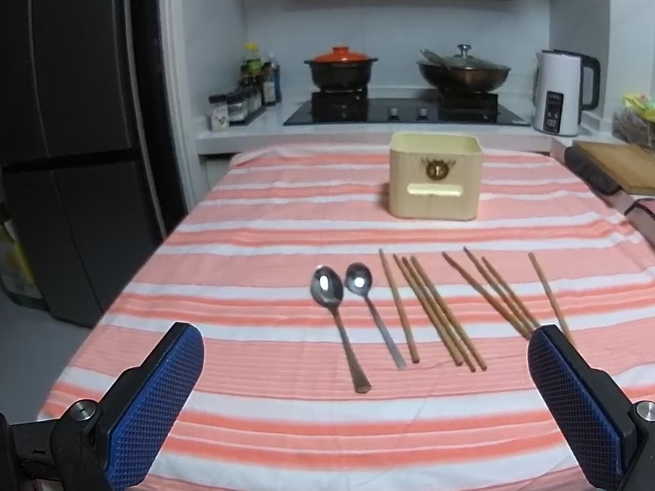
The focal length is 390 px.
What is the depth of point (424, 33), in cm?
142.4
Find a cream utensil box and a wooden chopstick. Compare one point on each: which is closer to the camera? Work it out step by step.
Cream utensil box: pixel (435, 170), depth ≈ 64.3 cm
Wooden chopstick: pixel (462, 335), depth ≈ 41.6 cm
Depths: 41.6 < 64.3
Closer to the camera: wooden chopstick
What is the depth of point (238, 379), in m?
0.37
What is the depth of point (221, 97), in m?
1.06
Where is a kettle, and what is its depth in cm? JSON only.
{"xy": [560, 102], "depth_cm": 95.2}
